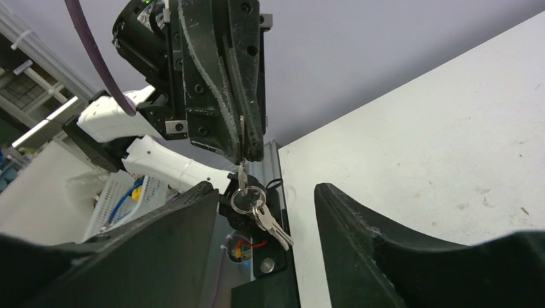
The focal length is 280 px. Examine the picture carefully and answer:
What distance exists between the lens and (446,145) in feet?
1.651

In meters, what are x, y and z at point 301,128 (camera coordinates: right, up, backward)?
(0.086, 0.070, -0.784)

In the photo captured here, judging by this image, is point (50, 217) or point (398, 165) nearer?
point (398, 165)

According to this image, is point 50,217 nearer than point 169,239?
No

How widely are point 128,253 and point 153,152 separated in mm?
479

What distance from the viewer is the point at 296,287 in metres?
0.474

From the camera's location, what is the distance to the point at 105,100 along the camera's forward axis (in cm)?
43.7

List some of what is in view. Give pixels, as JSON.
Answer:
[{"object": "ring", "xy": [241, 201]}, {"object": "silver key", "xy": [241, 172]}]

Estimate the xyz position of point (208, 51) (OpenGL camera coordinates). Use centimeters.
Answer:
(-3.9, 6.4, -17.4)

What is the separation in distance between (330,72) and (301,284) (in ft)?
1.589

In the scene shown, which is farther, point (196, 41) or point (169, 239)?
point (196, 41)

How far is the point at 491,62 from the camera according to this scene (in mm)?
578

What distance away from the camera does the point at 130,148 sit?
19.58 inches

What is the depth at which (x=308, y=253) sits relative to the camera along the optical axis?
0.504m

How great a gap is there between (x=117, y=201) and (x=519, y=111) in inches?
42.61

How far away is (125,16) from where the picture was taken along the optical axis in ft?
0.797

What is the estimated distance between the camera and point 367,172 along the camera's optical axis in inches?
21.89

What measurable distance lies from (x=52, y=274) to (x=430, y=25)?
780 millimetres
